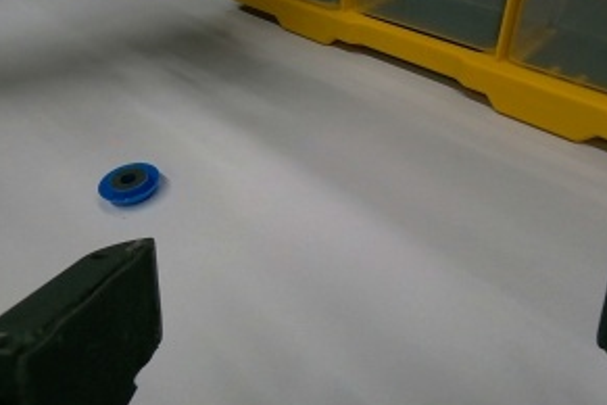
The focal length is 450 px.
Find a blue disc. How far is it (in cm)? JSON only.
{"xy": [130, 184], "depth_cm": 22.2}
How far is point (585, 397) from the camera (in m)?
0.15
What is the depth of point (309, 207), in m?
0.21
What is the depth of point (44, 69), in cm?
32.5
